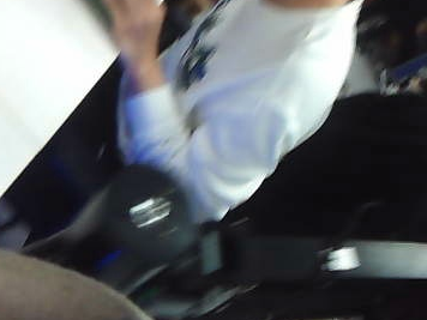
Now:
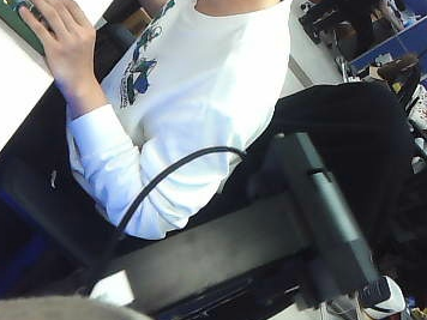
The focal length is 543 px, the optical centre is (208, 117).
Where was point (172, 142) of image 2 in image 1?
[223, 132]
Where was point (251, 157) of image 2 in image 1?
[297, 157]
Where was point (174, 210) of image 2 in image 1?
[214, 201]
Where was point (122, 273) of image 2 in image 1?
moved
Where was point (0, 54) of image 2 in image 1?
[72, 24]
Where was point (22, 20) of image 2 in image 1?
out of view
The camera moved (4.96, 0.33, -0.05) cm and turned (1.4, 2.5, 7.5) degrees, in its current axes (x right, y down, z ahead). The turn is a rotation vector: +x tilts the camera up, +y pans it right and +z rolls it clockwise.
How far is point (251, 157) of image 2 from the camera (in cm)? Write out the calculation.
In image 1: (297, 157)
Lens distortion: small
With the camera's turn undone = (297, 157) rotated by (-1.4, -2.5, -7.5) degrees = (278, 160)
Parallax in x = 278 − 251 = 27 px
Pixels from centre = 278 − 208 = 70 px
Depth = (focal length × move right − pixels from centre × move ahead) ÷ parallax = (543 × 4.96 − 70 × (-0.05)) ÷ 27 = (2693.28 − (-3.5)) ÷ 27 = 2696.78 ÷ 27 = 99.9 cm
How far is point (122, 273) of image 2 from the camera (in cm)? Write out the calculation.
In image 1: it moved, so can't triangulate
Depth ≈ 28.6 cm
